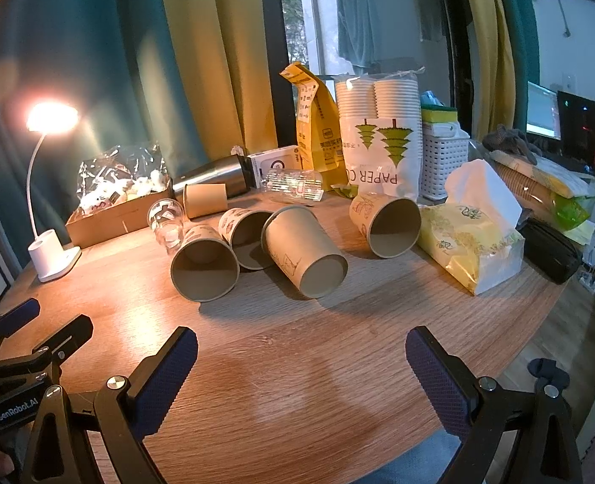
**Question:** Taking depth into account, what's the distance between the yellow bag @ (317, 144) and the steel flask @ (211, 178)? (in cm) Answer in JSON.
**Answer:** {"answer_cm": 22.1}

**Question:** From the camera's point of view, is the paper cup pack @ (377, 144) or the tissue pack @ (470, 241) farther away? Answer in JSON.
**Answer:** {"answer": "paper cup pack"}

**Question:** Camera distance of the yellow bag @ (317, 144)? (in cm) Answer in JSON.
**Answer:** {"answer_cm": 46.9}

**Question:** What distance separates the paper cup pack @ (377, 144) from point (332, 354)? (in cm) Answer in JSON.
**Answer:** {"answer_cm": 32.2}

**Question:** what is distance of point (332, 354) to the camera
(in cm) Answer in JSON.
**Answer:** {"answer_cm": 19.3}

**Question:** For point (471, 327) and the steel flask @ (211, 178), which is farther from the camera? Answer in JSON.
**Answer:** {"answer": "steel flask @ (211, 178)"}

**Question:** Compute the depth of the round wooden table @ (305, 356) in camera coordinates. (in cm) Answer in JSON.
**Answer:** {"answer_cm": 19.5}

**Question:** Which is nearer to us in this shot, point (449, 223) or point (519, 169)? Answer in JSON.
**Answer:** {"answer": "point (449, 223)"}

